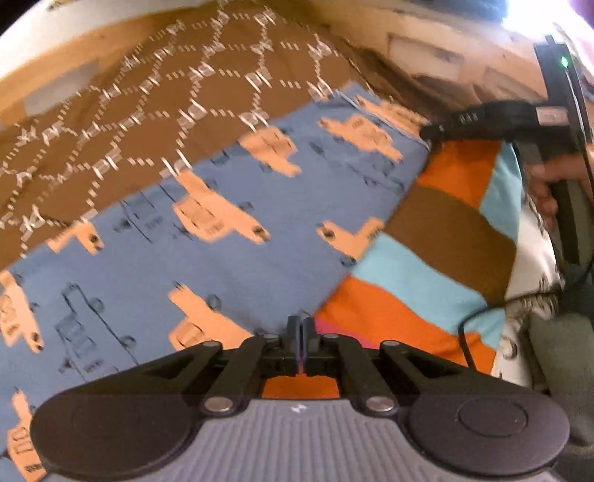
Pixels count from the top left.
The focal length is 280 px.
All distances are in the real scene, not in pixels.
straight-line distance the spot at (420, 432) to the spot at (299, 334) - 0.074 m
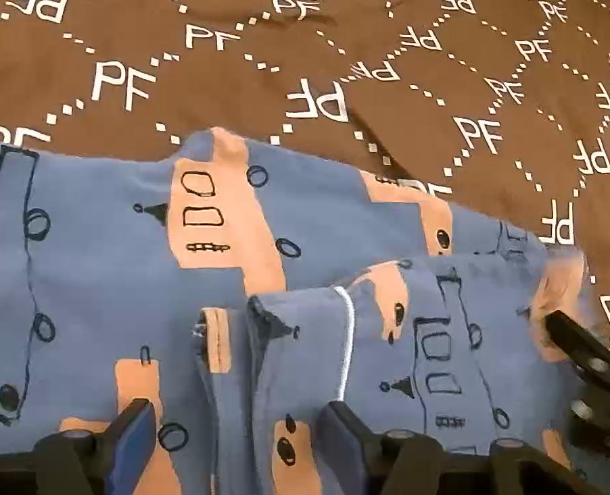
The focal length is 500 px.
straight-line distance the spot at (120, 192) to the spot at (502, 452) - 0.165 m
